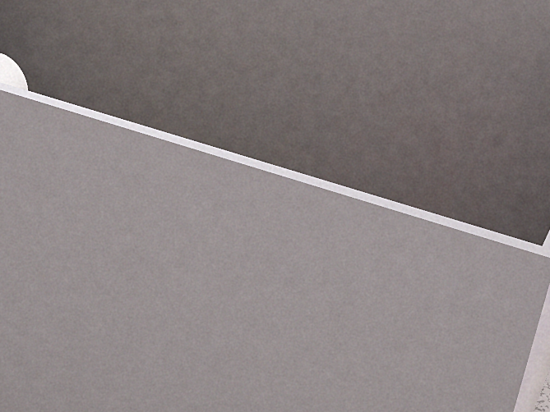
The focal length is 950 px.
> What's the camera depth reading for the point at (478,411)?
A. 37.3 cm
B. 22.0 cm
A
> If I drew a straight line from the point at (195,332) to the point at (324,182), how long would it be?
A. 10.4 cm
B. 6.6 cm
A
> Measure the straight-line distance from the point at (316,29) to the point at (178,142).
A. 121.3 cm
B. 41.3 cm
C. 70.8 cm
B
